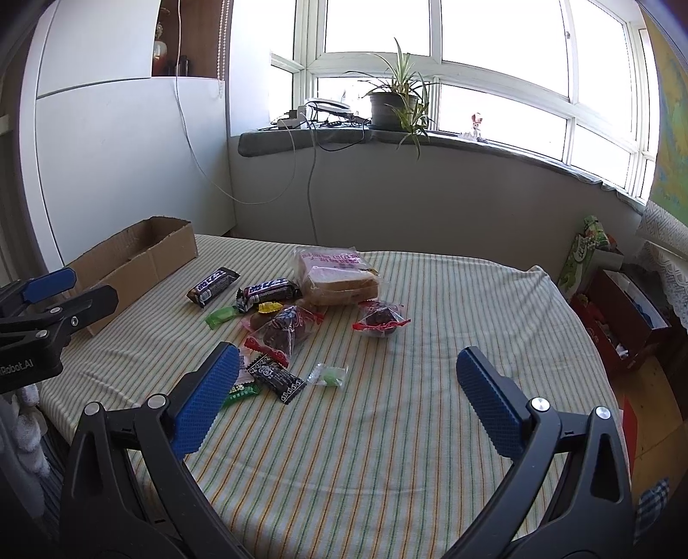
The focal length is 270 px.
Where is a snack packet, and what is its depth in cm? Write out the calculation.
Pixel: (381, 319)
Edges: (378, 336), (385, 302)
Apparent size = sqrt((385 - 378)^2 + (336 - 302)^2) = 35 px
True size: about 3.5 cm
Depth = focal length * true size / apparent size = 270 * 3.5 / 35 = 27.0 cm
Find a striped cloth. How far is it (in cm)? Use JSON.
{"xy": [388, 465], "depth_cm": 15.6}
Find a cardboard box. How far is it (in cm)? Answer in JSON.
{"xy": [151, 249], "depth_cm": 31.7}
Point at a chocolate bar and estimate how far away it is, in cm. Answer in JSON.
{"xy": [201, 293], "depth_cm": 30.4}
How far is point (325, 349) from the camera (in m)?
0.263
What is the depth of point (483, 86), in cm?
102.8
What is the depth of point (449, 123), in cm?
120.6
